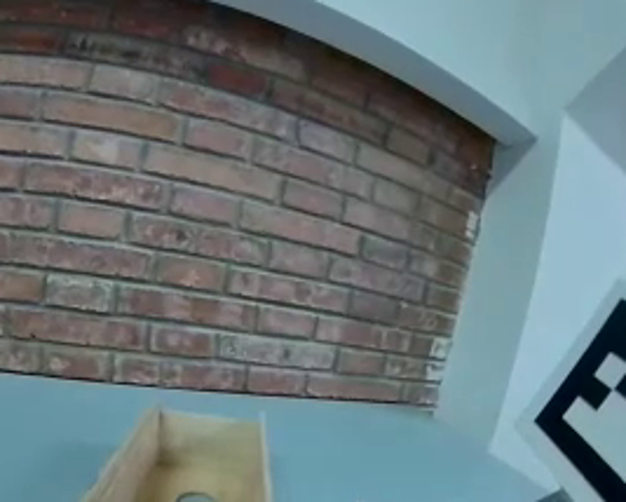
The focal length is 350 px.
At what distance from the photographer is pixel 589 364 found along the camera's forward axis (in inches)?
3.39

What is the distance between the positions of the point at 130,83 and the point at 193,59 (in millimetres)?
113

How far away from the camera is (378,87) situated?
746 millimetres

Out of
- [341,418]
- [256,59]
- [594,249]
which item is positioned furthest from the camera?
[594,249]

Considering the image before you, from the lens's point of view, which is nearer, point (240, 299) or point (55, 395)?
point (55, 395)

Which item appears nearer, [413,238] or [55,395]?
[55,395]

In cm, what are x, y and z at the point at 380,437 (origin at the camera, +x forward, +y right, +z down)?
(53.0, 11.3, 31.0)

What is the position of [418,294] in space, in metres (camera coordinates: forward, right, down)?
(0.773, 0.235, 0.090)

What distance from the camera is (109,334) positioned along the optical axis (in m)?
0.557

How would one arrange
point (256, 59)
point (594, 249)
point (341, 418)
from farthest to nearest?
1. point (594, 249)
2. point (256, 59)
3. point (341, 418)

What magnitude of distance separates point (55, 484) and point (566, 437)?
0.410m

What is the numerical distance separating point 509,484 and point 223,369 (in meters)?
0.533

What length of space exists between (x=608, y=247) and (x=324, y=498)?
0.900 m

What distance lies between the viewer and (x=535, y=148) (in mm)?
741

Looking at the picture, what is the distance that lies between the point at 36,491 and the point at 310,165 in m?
0.638

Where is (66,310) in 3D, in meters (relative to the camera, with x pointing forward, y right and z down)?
(0.536, -0.410, 0.075)

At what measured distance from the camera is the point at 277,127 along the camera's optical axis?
67.3cm

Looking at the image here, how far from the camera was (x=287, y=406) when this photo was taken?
60.8cm

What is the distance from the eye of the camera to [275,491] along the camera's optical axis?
1.060 feet

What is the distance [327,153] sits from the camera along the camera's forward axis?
27.74 inches

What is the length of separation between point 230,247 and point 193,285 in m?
0.092

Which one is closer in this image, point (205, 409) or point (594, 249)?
point (205, 409)

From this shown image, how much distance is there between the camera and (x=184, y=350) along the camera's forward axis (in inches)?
23.57
